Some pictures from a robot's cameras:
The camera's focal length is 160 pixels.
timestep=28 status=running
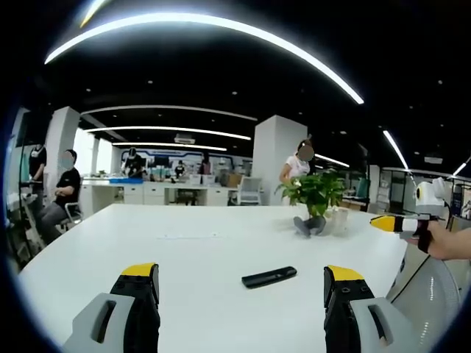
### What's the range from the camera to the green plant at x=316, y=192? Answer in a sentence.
I'd estimate 70.6 centimetres.

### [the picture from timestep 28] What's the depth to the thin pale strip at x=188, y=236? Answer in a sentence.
It's 57.4 centimetres away.

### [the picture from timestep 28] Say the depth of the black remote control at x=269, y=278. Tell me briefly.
Approximately 33.4 centimetres.

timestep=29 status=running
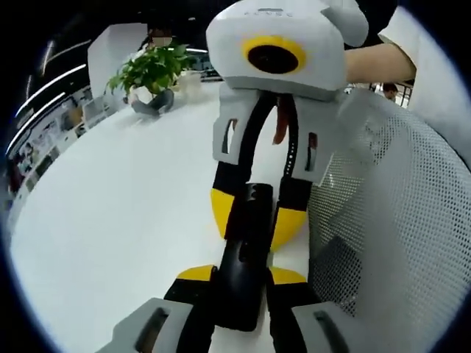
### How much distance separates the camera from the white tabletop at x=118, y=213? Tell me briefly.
Somewhere near 16.1 centimetres.

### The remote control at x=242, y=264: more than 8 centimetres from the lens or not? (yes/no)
yes

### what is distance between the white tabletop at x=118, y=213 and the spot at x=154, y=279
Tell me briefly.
~11.4 centimetres

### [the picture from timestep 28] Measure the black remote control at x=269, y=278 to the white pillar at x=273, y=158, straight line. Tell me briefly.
Estimated: 295.7 centimetres.

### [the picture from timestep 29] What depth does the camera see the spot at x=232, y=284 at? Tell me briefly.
Maybe 10.2 centimetres.

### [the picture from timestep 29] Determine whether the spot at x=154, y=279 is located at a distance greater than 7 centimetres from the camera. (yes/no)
yes

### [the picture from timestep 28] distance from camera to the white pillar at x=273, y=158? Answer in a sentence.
It's roughly 310.9 centimetres from the lens.

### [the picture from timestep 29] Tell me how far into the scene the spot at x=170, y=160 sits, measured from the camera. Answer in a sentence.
I'd estimate 24.8 centimetres.

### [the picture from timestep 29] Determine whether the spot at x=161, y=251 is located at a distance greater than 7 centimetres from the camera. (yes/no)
yes

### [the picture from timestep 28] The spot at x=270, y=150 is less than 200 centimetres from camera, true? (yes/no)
no

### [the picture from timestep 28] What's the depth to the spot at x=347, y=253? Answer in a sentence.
The spot at x=347, y=253 sits about 46.3 centimetres away.

